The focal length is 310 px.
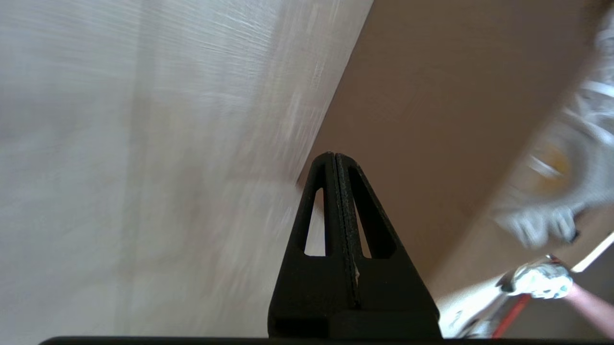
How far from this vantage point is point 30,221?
15.2 centimetres

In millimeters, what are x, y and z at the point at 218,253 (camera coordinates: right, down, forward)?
(-67, 58, 239)

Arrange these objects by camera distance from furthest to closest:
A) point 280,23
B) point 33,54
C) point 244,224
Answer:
point 244,224
point 280,23
point 33,54

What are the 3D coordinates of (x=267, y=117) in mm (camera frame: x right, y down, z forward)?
(-24, -37, 194)

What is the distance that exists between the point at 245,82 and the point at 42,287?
6.32 inches

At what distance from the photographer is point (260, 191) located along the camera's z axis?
22.7 centimetres

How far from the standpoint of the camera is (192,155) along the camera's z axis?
18.1cm

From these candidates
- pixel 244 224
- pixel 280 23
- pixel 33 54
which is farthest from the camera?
pixel 244 224

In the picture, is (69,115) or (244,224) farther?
(244,224)

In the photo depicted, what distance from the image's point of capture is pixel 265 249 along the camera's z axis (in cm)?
26.8

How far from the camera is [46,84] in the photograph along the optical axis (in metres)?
0.126

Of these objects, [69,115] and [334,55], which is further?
[334,55]

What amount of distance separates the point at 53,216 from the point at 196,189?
7.1 centimetres

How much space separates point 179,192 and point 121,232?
0.130ft

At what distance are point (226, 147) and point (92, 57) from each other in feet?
0.263

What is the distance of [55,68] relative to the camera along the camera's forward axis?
12.5 cm

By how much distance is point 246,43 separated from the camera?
0.162 metres

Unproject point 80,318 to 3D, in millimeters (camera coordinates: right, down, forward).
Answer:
(-144, 90, 200)

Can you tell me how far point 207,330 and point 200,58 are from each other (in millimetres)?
243

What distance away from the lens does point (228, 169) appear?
0.200 m

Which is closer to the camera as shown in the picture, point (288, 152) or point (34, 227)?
point (34, 227)

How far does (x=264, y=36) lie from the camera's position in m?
0.165
